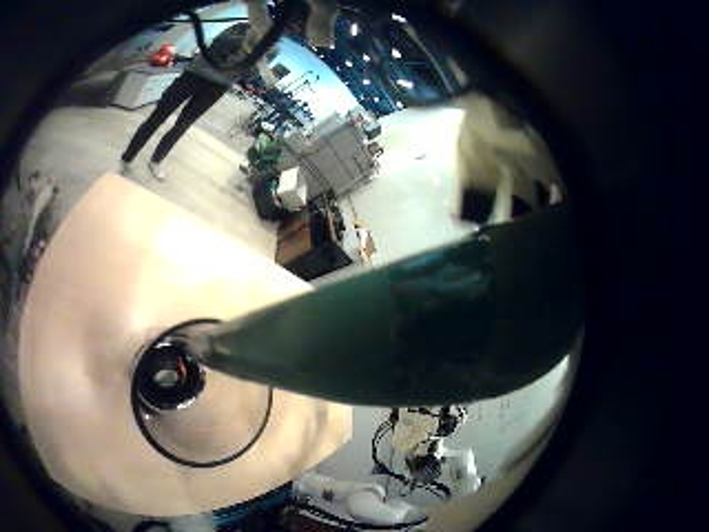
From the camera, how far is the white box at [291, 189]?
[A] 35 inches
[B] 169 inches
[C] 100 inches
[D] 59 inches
D
